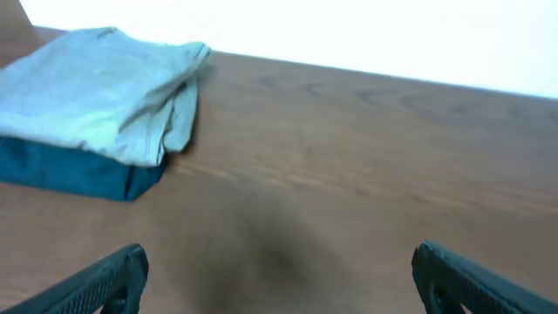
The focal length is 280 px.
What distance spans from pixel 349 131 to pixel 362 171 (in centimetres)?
9.0

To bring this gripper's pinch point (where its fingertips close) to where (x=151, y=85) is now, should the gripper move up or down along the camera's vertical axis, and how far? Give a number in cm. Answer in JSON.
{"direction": "up", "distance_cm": 12.9}

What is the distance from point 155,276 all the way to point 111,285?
0.795ft

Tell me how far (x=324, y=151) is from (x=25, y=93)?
403mm

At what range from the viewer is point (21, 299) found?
261 mm

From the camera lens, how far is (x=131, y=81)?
372 mm

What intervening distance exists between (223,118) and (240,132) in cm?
4.4

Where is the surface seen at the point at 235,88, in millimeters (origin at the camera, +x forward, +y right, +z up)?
(533, -85, 130)

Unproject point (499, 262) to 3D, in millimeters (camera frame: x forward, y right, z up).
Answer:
(343, 267, -129)

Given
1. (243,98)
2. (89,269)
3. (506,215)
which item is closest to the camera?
(89,269)

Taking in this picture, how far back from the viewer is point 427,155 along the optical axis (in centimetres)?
46.2

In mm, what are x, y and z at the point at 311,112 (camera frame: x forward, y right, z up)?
(507, 55, 80)

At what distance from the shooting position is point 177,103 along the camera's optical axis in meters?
0.42

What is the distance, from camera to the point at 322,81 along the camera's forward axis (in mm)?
583

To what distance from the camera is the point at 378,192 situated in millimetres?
398

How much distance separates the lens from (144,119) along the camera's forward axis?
34.4 centimetres

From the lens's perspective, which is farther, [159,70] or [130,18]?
[130,18]

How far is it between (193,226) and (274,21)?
0.44m

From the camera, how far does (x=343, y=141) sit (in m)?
0.46

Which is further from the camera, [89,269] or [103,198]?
[103,198]

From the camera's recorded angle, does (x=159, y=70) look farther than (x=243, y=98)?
No

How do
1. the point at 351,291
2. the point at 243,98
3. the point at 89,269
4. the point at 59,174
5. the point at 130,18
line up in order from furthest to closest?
the point at 130,18 > the point at 243,98 > the point at 59,174 > the point at 351,291 > the point at 89,269

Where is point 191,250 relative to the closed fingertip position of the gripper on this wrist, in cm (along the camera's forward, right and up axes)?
(21.6, -9.8, -6.9)

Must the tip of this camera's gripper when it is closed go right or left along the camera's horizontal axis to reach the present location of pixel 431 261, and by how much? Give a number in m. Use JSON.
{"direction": "right", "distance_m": 0.046}

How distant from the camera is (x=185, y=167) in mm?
390

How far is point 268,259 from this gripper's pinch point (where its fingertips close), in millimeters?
234

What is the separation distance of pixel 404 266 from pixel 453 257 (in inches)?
11.09
